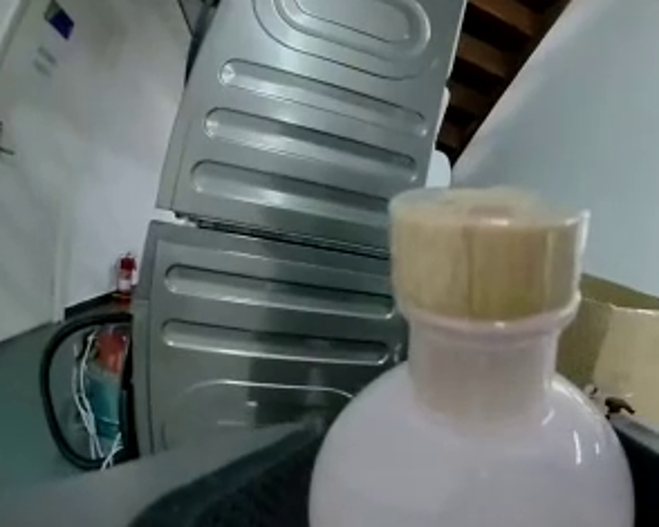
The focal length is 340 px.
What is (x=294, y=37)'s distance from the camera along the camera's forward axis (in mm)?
587

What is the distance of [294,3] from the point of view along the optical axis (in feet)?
1.900

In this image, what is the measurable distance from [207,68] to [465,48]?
4.808 feet

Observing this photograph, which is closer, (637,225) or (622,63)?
(637,225)

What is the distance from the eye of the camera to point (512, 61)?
1462mm

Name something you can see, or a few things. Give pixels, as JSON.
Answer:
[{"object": "bottle", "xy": [471, 442]}, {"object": "pale stopper", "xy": [485, 256]}]

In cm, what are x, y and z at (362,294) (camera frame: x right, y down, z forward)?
(5.9, 5.9, 64.5)

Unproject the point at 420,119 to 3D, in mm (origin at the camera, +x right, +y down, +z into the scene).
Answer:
(163, -286, 625)

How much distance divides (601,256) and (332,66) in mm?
1075

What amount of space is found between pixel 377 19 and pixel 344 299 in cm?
55.4

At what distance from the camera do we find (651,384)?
44.1cm

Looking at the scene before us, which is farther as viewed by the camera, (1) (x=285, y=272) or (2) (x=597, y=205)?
(2) (x=597, y=205)

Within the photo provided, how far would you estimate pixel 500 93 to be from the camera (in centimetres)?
158.5

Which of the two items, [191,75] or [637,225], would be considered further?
[637,225]

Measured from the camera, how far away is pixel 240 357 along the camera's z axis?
634 millimetres

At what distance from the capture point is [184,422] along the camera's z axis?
633 mm

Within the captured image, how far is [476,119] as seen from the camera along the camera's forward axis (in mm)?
1811

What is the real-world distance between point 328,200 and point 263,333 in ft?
0.855
